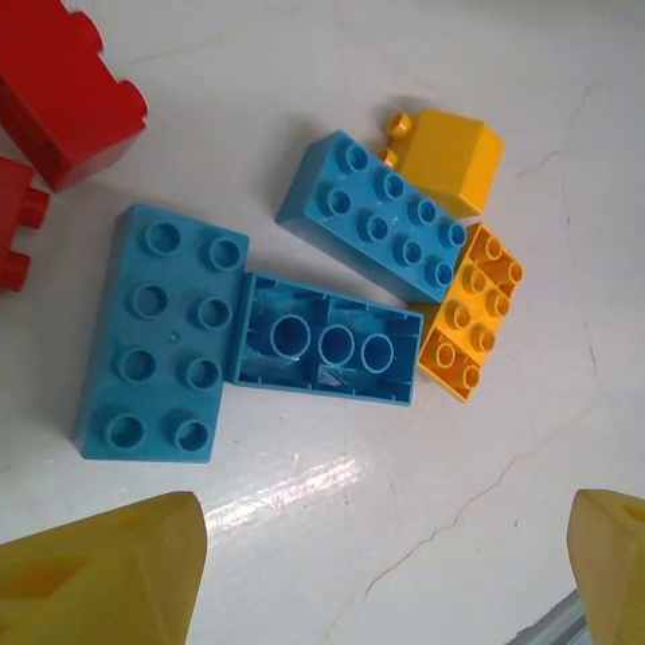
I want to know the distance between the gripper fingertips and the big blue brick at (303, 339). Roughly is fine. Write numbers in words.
seven centimetres
